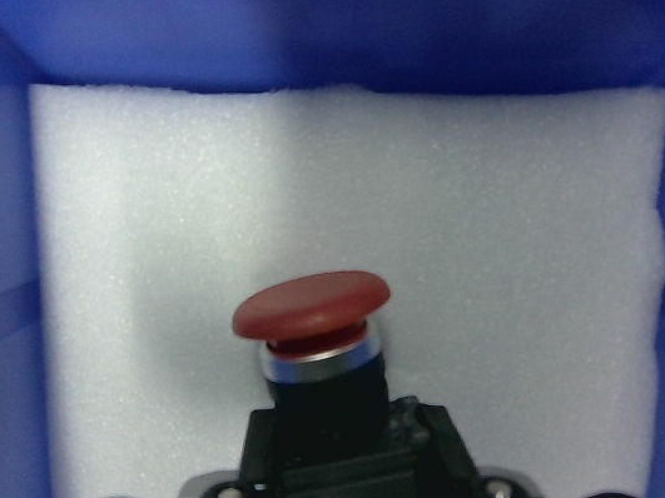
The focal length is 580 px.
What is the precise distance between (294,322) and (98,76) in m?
0.086

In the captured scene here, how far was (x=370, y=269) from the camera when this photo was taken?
162mm

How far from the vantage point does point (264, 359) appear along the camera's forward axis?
0.145 meters

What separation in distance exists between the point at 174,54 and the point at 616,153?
0.391 feet

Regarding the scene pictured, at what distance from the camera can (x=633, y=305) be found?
164mm

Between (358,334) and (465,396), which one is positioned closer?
(358,334)

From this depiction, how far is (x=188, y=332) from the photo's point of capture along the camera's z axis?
0.163 metres

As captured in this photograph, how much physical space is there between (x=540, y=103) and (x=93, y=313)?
0.135 meters

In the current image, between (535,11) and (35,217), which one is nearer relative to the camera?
(535,11)

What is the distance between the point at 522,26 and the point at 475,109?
0.082 feet

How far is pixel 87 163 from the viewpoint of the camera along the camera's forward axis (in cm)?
15.4

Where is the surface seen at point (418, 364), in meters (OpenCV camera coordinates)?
(0.024, 0.033, 0.166)

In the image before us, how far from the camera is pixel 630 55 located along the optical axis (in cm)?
14.8

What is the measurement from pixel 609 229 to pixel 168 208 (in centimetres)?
12.0

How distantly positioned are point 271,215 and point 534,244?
0.073 meters

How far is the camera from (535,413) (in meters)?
0.169

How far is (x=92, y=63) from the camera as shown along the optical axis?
0.147 meters

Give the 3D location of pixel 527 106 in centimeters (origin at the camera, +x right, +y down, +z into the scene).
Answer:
(5.2, -3.8, 15.7)

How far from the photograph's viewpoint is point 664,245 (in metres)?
0.160

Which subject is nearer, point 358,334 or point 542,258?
point 358,334

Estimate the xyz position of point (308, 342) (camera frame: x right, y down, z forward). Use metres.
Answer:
(-0.006, 0.022, 0.140)
